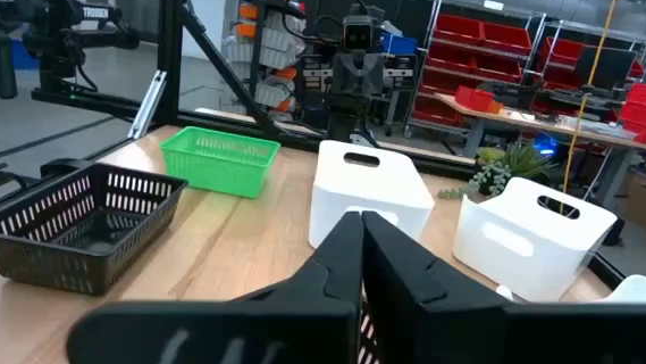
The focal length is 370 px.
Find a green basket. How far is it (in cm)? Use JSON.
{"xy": [223, 160], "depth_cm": 48.1}
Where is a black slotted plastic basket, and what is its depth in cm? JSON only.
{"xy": [84, 216], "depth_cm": 38.4}
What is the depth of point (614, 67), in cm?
325.9
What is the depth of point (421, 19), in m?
3.929
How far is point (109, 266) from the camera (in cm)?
28.1
